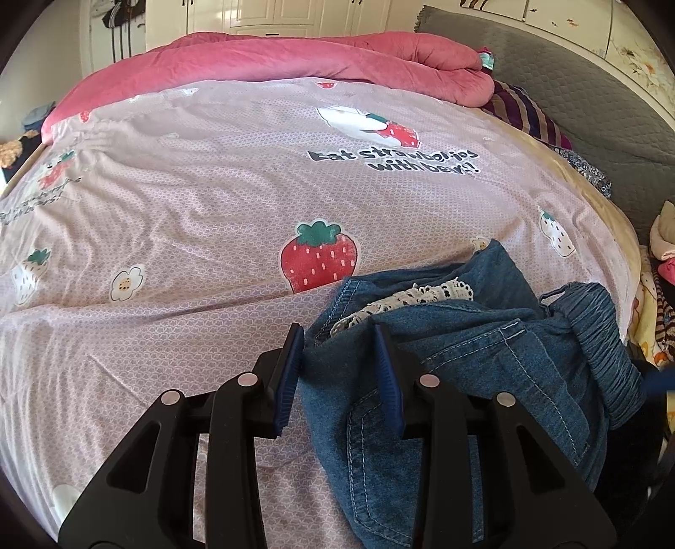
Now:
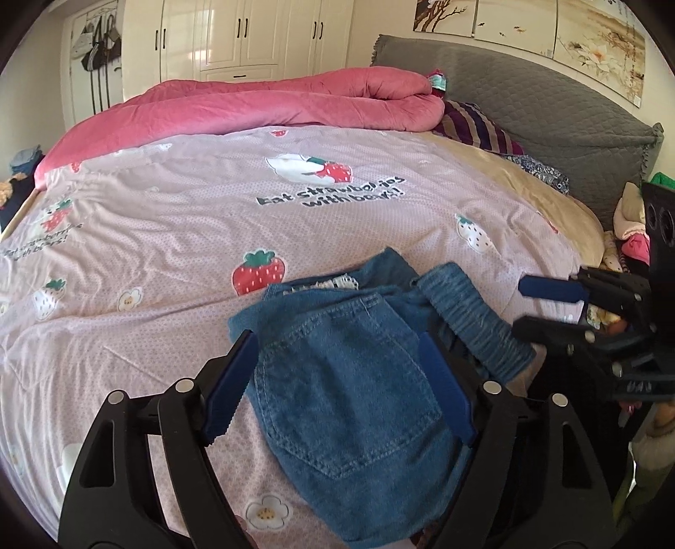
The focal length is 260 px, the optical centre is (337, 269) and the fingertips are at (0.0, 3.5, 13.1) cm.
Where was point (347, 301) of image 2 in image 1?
[476, 328]
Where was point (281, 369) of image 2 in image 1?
[392, 438]
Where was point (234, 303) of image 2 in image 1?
[287, 305]
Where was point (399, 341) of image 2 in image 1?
[549, 394]
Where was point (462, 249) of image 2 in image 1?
[547, 249]
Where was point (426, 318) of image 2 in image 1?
[563, 353]
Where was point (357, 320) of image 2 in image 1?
[498, 360]
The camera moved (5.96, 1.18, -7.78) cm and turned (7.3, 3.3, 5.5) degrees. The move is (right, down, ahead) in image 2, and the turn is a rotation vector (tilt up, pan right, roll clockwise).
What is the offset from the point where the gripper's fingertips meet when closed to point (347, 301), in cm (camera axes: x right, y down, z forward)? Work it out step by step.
Match in image 1: (476, 328)
Lens distortion: too large to triangulate
Depth ≈ 17.9 cm
Right of the camera = (x - centre x) * depth / focal length = (347 - 337) * 17.9 / 260 = 0.7 cm
Down from the camera = (y - centre y) * depth / focal length = (301 - 269) * 17.9 / 260 = 2.2 cm
From the fingertips = (right, down, depth) - fingertips = (0.7, 2.2, 17.9) - (0.0, 3.5, 13.1) = (0.7, -1.3, 4.8) cm
Between the fingers? no
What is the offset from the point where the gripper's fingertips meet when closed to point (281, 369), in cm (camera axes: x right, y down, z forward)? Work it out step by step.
Match in image 1: (392, 438)
Lens distortion: too large to triangulate
Depth ≈ 15.8 cm
Right of the camera ≈ -3.6 cm
Down from the camera ≈ 6.5 cm
From the fingertips = (right, down, depth) - fingertips = (-3.6, 6.5, 15.8) - (0.0, 3.5, 13.1) = (-3.6, 3.0, 2.7) cm
Between the fingers? no
